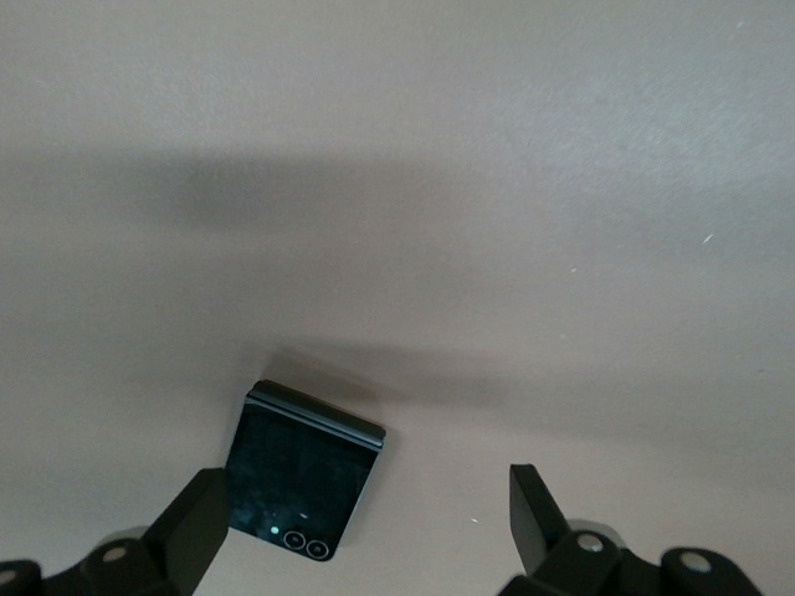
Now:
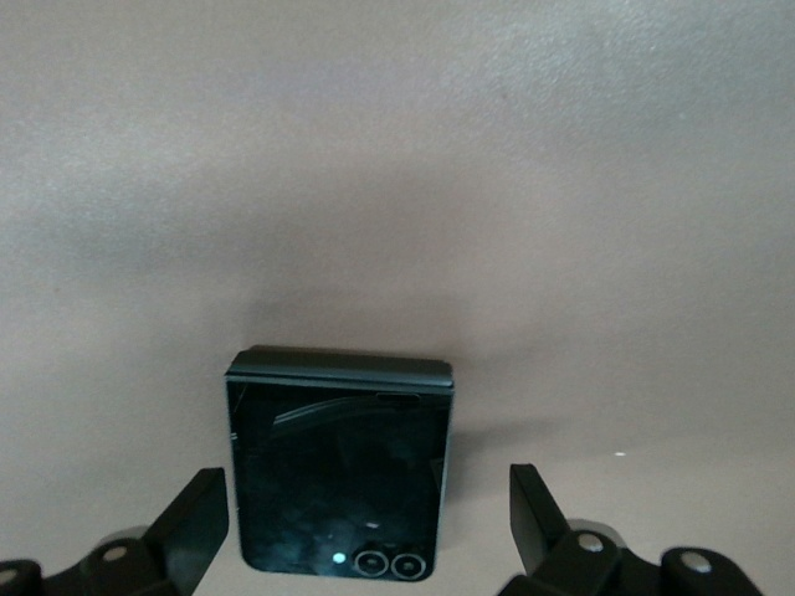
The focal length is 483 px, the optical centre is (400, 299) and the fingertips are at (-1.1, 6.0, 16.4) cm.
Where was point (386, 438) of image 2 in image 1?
[331, 465]
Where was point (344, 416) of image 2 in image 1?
[310, 443]
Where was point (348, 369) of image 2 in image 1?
[324, 416]
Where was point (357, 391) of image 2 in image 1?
[323, 431]
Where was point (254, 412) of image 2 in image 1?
[254, 423]
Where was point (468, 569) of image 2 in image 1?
[354, 564]
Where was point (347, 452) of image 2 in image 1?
[303, 465]
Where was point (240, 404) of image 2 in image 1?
[247, 416]
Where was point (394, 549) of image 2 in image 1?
[312, 535]
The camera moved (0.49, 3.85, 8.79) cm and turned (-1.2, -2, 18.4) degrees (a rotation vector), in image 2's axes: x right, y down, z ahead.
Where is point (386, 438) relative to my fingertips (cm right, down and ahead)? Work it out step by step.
Match in image 1: (331, 465)
Lens distortion: small
Without the rotation = (331, 465) rotated by (1.2, 2, -18.4) degrees = (402, 464)
Disparity in y = 464 − 438 = 26 px
Pixels from centre = 464 − 299 = 165 px
Depth = (focal length × move down − pixels from centre × move ahead) ÷ disparity = (483 × 3.85 − 165 × 8.79) ÷ 26 = (1859.55 − 1450.35) ÷ 26 = 409.2 ÷ 26 = 15.7 cm
Right of the camera = (x − centre x) × depth ÷ focal length = (386 − 400) × 15.7 ÷ 483 = -0.5 cm
Down from the camera = (y − centre y) × depth ÷ focal length = (438 − 299) × 15.7 ÷ 483 = 4.5 cm
From the fingertips = (right, down, depth) − fingertips = (-0.5, 4.5, 15.7) − (-1.1, 6.0, 16.4) = (0.6, -1.5, -0.7) cm
Would closing now pinch that exact spot? maybe
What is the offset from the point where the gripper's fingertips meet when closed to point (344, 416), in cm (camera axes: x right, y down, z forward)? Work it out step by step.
Match in image 1: (310, 443)
Lens distortion: small
Without the rotation = (310, 443) rotated by (1.2, 2, -18.4) degrees = (375, 450)
Disparity in y = 450 − 416 = 34 px
Pixels from centre = 450 − 299 = 151 px
Depth = (focal length × move down − pixels from centre × move ahead) ÷ disparity = (483 × 3.85 − 151 × 8.79) ÷ 34 = (1859.55 − 1327.29) ÷ 34 = 532.26 ÷ 34 = 15.7 cm
Right of the camera = (x − centre x) × depth ÷ focal length = (344 − 400) × 15.7 ÷ 483 = -1.8 cm
Down from the camera = (y − centre y) × depth ÷ focal length = (416 − 299) × 15.7 ÷ 483 = 3.8 cm
From the fingertips = (right, down, depth) − fingertips = (-1.8, 3.8, 15.7) − (-1.1, 6.0, 16.4) = (-0.7, -2.2, -0.7) cm
Would closing now pinch that exact spot? no
